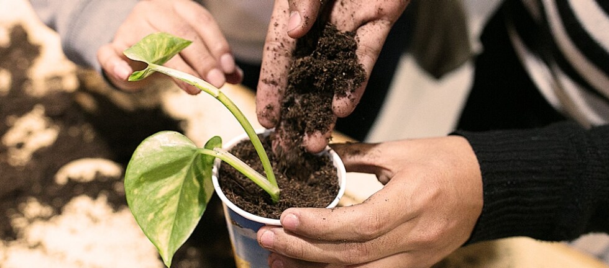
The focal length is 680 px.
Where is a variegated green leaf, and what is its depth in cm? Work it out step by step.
Location: (154, 51)
Edge pixels: (128, 78), (184, 39)
Span in the image = √((184 − 128)² + (78 − 39)²) = 68 px
Real span ≈ 4.3 cm
Distance from the camera = focal length × real span / span in the image = 680 × 4.3 / 68 = 43.0 cm
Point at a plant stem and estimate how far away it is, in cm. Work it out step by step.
Location: (232, 109)
Edge pixels: (151, 63), (278, 195)
Span in the image = √((278 − 151)² + (195 − 63)²) = 183 px
Real span ≈ 11.4 cm
Distance from the camera = focal length × real span / span in the image = 680 × 11.4 / 183 = 42.4 cm
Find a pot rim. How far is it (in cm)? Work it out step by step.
Location: (267, 219)
Edge pixels: (214, 183), (345, 177)
Span in the image = √((345 − 214)² + (183 − 177)²) = 131 px
Real span ≈ 8.7 cm
Distance from the camera = focal length × real span / span in the image = 680 × 8.7 / 131 = 45.2 cm
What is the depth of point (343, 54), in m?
0.449
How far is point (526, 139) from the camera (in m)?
0.508
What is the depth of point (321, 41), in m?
0.448
